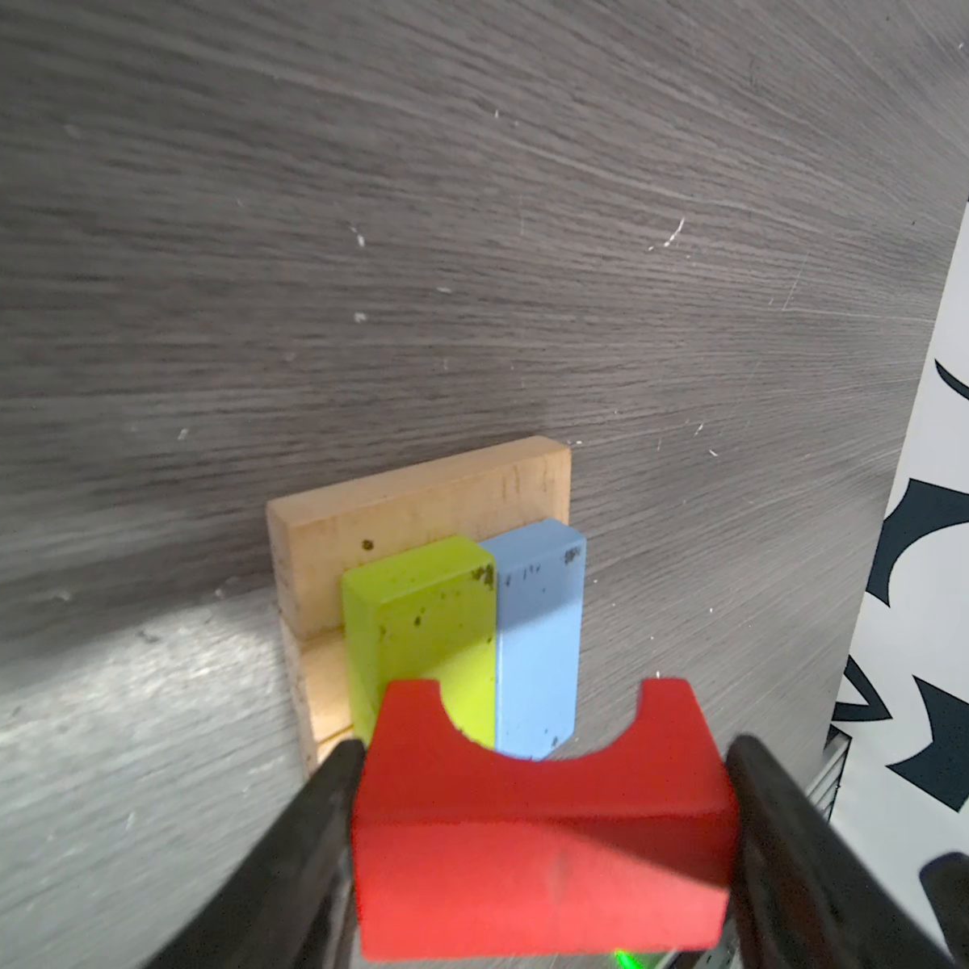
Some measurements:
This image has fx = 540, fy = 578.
[request] To focus on the red block @ x=534, y=848 instead of the green block @ x=425, y=620, should a photographer set the lens nearer or farther?
1: nearer
2: farther
[reply] 1
[request] In a depth map coloured red for near and blue for far, would the blue block @ x=539, y=630 be redder than the red block @ x=534, y=848?
1: yes
2: no
[reply] 2
